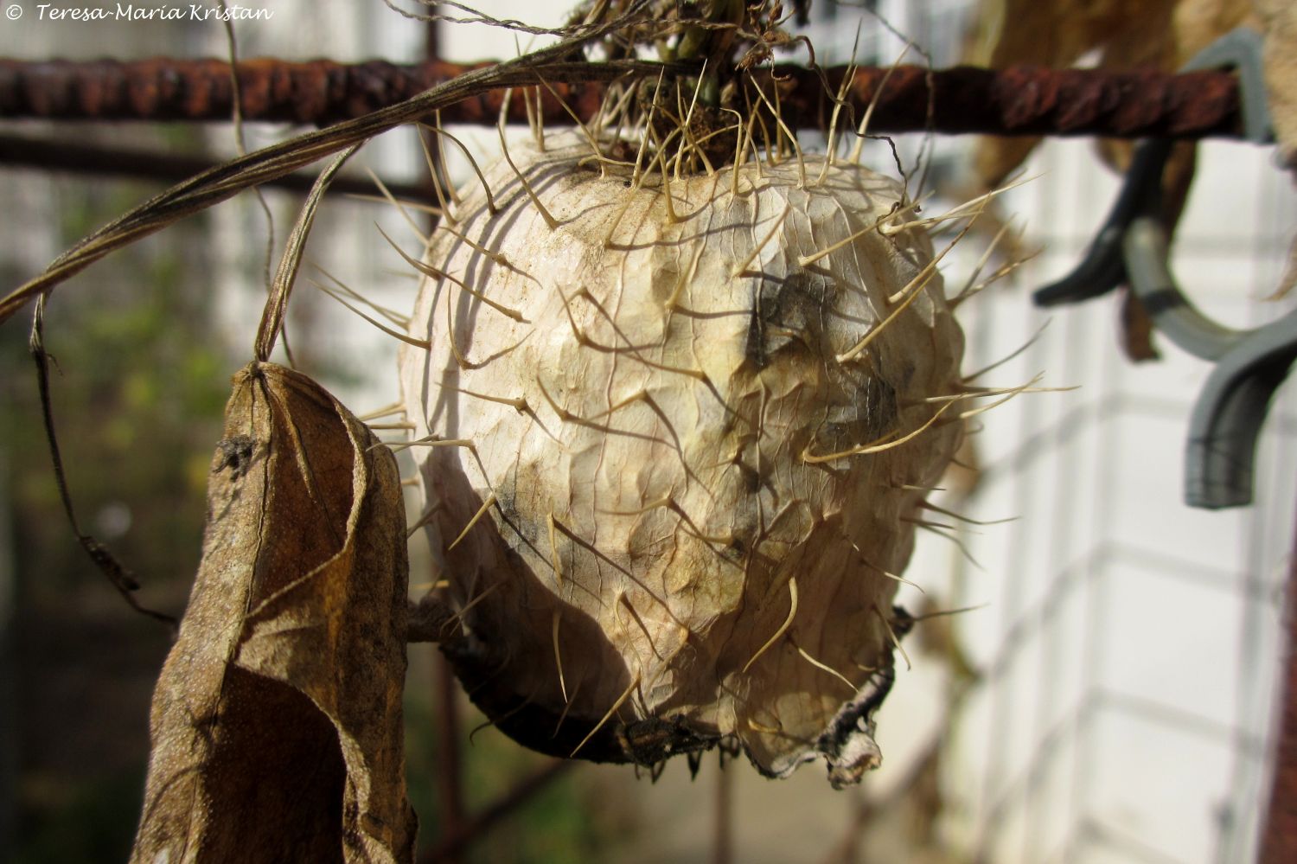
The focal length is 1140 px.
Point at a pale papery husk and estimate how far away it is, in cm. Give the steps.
Location: (681, 451)
Edge pixels: (661, 176), (692, 747)
Size in the image = sqrt((692 - 661)**2 + (747 - 176)**2) = 572 px
True size ~ 4.3 cm
Depth = focal length * true size / size in the image = 1140 * 4.3 / 572 = 8.6 cm
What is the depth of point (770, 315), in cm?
8.2
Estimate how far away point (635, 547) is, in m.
0.08
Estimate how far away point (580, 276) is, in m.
0.08
